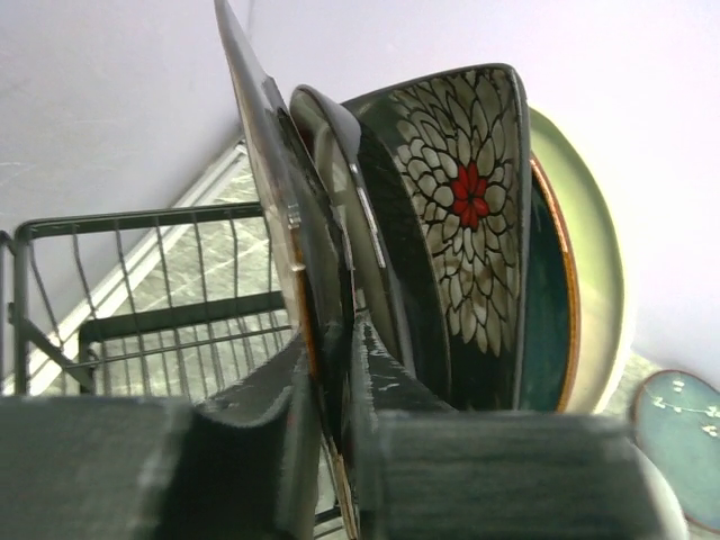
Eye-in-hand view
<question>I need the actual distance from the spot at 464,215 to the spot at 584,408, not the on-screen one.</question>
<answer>About 100 mm, straight-line.</answer>
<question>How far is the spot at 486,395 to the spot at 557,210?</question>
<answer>Around 89 mm, point to point.</answer>
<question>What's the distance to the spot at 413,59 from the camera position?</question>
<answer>491 mm, roughly.</answer>
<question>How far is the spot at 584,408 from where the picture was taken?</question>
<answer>Its depth is about 191 mm.</answer>
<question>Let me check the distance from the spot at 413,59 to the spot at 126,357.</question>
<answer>Around 441 mm.</answer>
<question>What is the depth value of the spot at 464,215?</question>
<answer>Approximately 203 mm.</answer>
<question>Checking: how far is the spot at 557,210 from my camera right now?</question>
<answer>Depth: 156 mm.</answer>
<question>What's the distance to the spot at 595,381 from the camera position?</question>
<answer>Roughly 188 mm.</answer>
